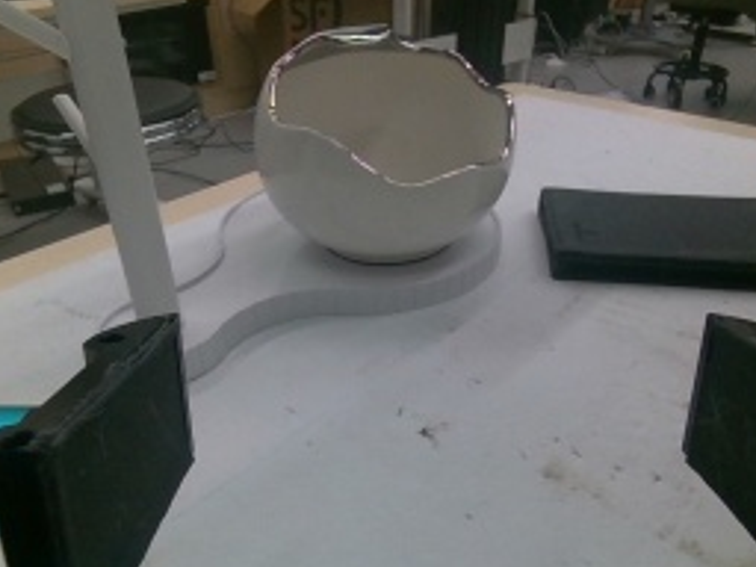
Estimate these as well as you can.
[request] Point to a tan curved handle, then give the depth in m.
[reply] I'd need a view that shows the tan curved handle, and this one doesn't.
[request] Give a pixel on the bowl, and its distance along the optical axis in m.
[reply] 385,152, 0.386 m
